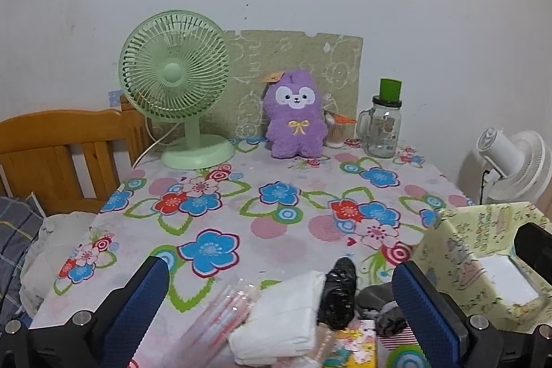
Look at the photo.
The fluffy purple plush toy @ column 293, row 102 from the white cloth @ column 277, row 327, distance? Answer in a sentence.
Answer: The actual distance between the fluffy purple plush toy @ column 293, row 102 and the white cloth @ column 277, row 327 is close to 20.3 inches.
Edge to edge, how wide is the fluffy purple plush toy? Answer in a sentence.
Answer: The fluffy purple plush toy is roughly 4.9 inches across.
